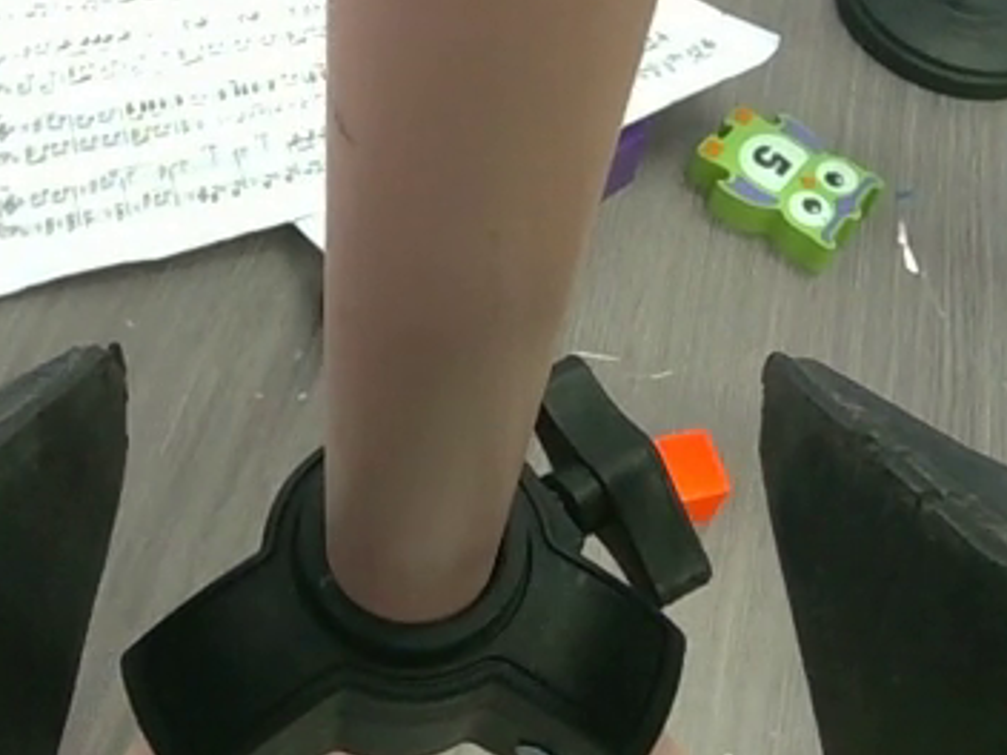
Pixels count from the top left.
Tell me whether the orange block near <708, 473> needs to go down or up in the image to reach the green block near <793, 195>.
up
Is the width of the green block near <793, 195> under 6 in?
yes
